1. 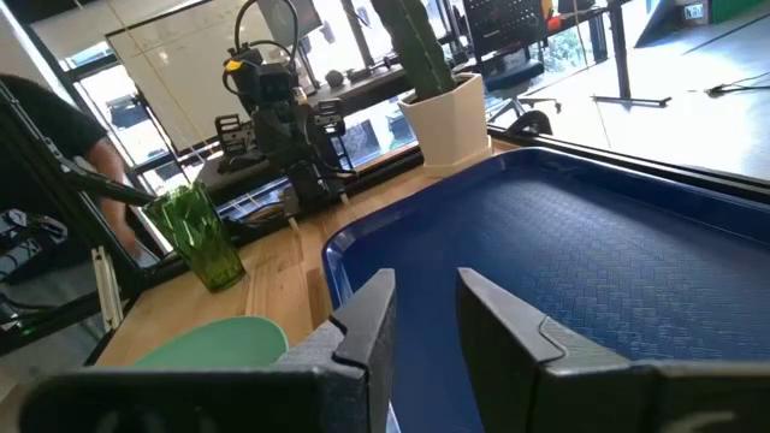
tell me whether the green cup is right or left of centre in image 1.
left
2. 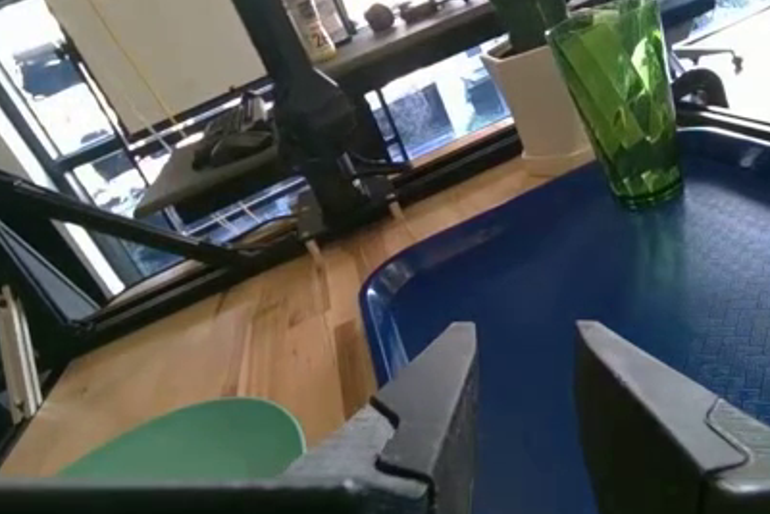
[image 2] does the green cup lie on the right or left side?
right
